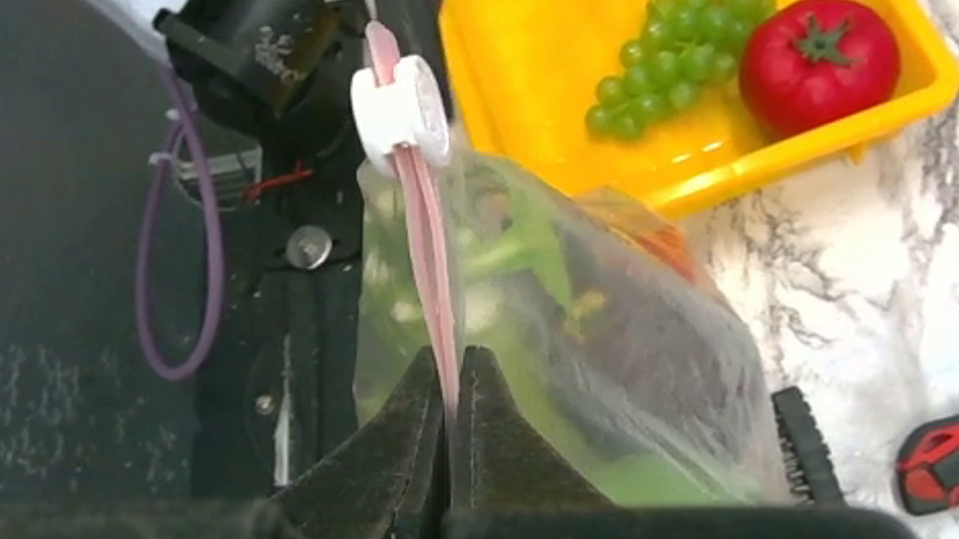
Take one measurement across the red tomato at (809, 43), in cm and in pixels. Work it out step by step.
Real size ≈ 6.8 cm
Edges: (794, 2), (837, 118)
Size in the image = √((837 - 794)² + (118 - 2)²) = 124 px
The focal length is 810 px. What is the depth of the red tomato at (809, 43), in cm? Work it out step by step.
Distance from the camera = focal length × real size / size in the image = 810 × 6.8 / 124 = 44.4 cm
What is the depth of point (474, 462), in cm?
9.0
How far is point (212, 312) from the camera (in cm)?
50.6
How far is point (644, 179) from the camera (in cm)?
48.2
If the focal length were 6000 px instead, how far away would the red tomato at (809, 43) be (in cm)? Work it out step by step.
Distance from the camera = focal length × real size / size in the image = 6000 × 6.8 / 124 = 329.0 cm
